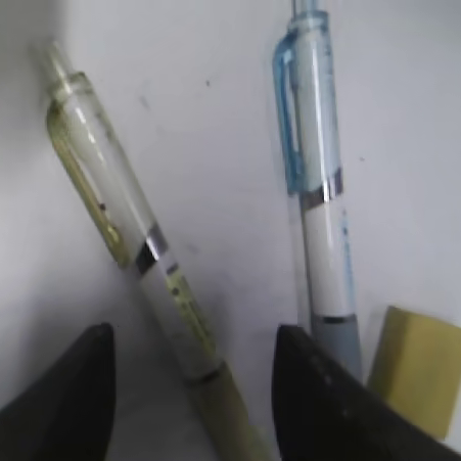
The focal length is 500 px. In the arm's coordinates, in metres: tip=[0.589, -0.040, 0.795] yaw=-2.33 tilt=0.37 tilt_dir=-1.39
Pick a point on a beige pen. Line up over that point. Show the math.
Beige pen: at (153, 277)
Spot straight below the gripper: (177, 349)
Gap right in the image: about -0.007 m
Gap up in the image: about 0.020 m
Image right, in the arm's axes = (cos(yaw), sin(yaw)) = (cos(-2.33), sin(-2.33)) = (-0.688, -0.725)
Image up, in the arm's axes = (-sin(yaw), cos(yaw)) = (0.725, -0.688)
Move = gap right * image right + gap up * image up = -0.007 * (-0.688, -0.725) + 0.020 * (0.725, -0.688) = (0.019, -0.009) m
Target = tip + move = (0.589, -0.040) + (0.019, -0.009) = (0.608, -0.049) m
Length of the move = sqrt(0.019^2 + (-0.009)^2) = 0.021 m
Lined up before moving (within 0.02 m)? 0.021 >= 0.02, so no
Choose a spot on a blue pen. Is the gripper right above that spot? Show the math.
Blue pen: at (318, 219)
Spot straight below the gripper: (177, 349)
Gap right in the image: about 0.043 m
Gap up in the image: about 0.036 m
Image right, in the arm's axes = (cos(yaw), sin(yaw)) = (cos(-2.33), sin(-2.33)) = (-0.688, -0.725)
Image up, in the arm's axes = (-sin(yaw), cos(yaw)) = (0.725, -0.688)
Move = gap right * image right + gap up * image up = 0.043 * (-0.688, -0.725) + 0.036 * (0.725, -0.688) = (-0.003, -0.056) m
Target = tip + move = (0.589, -0.040) + (-0.003, -0.056) = (0.586, -0.096) m
Length of the move = sqrt((-0.003)^2 + (-0.056)^2) = 0.056 m
Lined up (within 0.02 m)? 0.056 >= 0.02, so no
